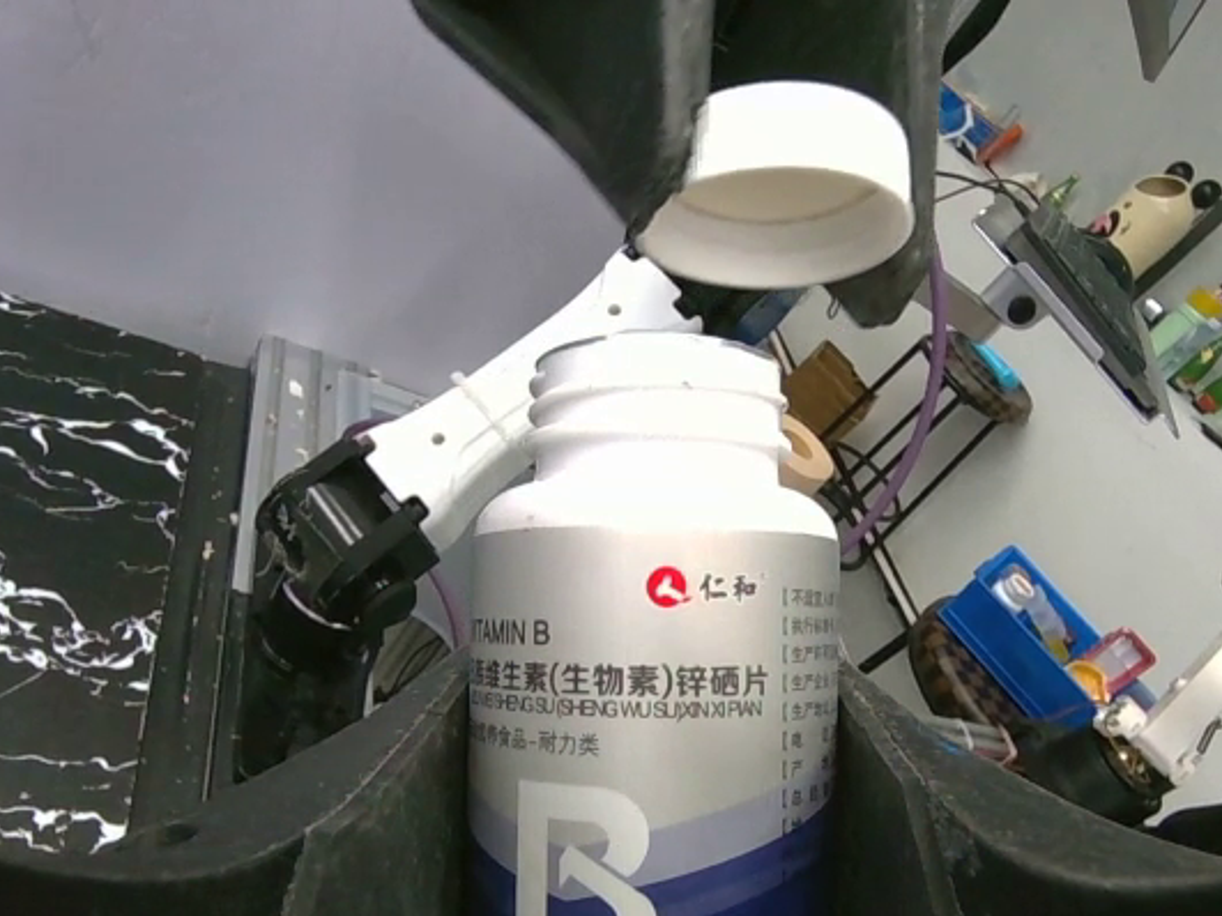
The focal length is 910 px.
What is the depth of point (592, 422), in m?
0.110
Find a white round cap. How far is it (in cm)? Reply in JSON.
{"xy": [797, 194], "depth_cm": 11.8}
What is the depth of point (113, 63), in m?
0.544
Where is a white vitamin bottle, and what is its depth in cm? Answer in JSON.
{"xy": [659, 588], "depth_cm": 10.3}
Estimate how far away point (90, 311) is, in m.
0.633
